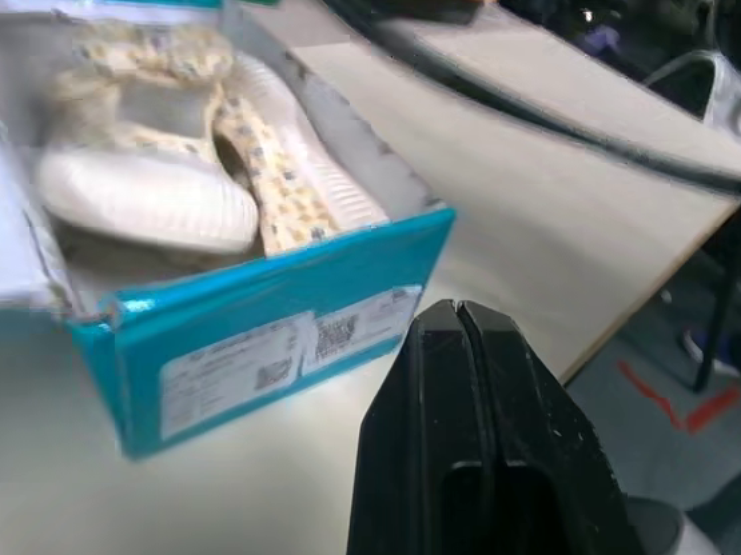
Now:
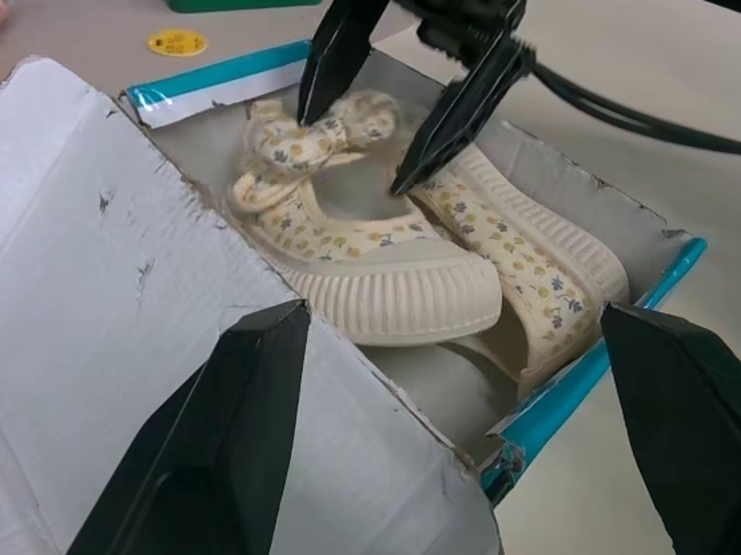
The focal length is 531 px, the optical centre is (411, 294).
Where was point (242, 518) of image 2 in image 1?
on the gripper
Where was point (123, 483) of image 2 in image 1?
on the gripper
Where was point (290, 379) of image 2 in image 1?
on the gripper
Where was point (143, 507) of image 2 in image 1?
on the gripper
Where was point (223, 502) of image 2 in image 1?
on the gripper
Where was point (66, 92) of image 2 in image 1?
out of view
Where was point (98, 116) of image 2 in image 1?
out of view
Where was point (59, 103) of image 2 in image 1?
out of view
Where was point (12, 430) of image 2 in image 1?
out of view
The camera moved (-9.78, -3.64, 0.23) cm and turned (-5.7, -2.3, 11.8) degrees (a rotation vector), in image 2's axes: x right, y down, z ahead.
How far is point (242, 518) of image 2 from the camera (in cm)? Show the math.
Same point in image 1: it moves with the camera, so can't triangulate
Depth: about 6.6 cm
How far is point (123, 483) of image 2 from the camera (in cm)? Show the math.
Same point in image 1: it moves with the camera, so can't triangulate
Depth: about 6.0 cm
